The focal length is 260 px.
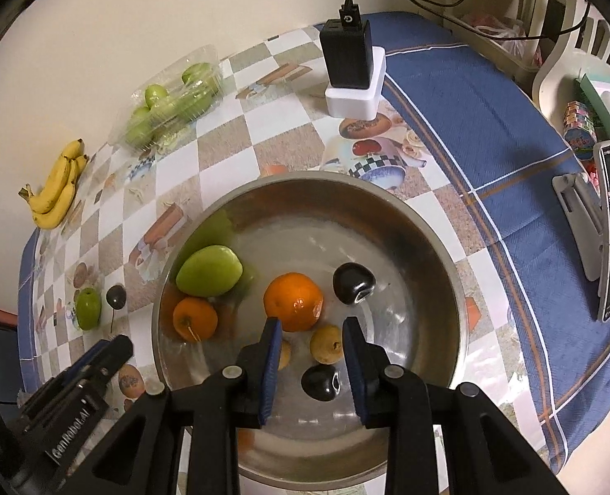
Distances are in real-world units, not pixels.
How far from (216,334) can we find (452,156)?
258 mm

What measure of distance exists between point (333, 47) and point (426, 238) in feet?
0.55

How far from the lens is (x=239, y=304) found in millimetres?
198

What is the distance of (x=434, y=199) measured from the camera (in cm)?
18.4

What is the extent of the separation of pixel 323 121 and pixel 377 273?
16.2 centimetres

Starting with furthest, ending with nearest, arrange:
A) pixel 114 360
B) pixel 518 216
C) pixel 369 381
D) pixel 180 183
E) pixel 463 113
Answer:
1. pixel 180 183
2. pixel 463 113
3. pixel 518 216
4. pixel 114 360
5. pixel 369 381

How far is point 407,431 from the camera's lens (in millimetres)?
48

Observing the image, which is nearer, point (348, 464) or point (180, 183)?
point (348, 464)

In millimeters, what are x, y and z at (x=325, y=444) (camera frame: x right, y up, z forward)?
(14, -146, 147)

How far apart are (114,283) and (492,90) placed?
52.1 cm

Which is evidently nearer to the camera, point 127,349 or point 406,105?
point 127,349

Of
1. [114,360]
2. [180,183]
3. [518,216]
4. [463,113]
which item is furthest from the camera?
[180,183]

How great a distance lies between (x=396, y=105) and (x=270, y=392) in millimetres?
269

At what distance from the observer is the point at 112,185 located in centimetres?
30.5

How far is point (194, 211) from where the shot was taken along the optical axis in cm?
23.9

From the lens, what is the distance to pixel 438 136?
201 mm

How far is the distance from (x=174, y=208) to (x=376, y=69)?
0.26 m

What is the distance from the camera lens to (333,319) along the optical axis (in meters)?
0.18

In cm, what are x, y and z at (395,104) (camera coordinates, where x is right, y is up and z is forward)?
(9.3, 15.1, 22.3)

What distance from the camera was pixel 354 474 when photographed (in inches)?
4.39

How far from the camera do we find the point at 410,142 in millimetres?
205

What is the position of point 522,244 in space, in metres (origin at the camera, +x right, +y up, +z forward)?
(0.181, 0.005, 0.154)

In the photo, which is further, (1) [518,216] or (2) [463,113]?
(2) [463,113]
